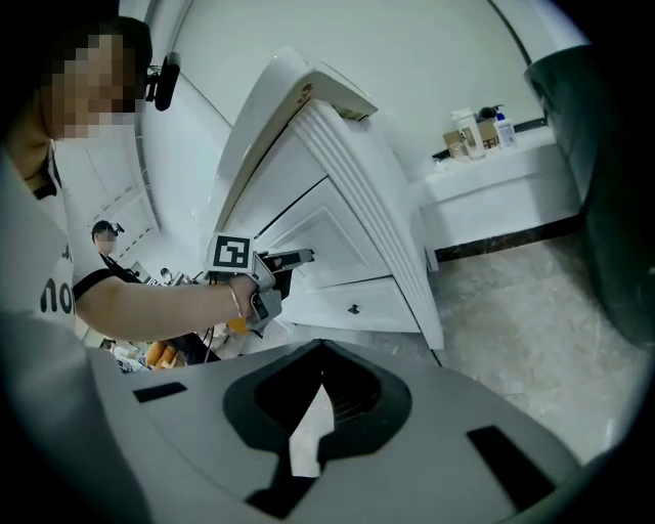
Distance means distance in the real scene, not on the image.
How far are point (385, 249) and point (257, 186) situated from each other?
258 mm

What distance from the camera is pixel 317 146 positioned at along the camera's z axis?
0.571ft

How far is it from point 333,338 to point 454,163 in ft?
3.252

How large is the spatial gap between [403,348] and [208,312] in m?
0.653

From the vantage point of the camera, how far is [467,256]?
1.931 feet

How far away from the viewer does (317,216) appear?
0.262 m

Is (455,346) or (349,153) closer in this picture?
(349,153)

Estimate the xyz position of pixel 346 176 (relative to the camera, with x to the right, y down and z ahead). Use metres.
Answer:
(0.027, -0.118, 0.193)

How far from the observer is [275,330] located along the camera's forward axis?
3.828ft

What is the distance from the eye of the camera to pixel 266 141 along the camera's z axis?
17.4 centimetres

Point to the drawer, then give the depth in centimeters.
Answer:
(357, 297), 39.9 centimeters

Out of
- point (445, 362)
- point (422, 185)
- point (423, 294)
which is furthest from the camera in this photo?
point (422, 185)

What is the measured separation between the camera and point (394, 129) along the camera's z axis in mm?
484

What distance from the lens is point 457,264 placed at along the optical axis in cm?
60.8

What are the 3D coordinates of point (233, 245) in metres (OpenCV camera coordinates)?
(-0.142, -0.028, 0.216)

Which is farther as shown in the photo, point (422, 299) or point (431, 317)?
point (431, 317)

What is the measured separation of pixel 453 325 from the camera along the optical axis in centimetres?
46.5

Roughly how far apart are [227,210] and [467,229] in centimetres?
84.8
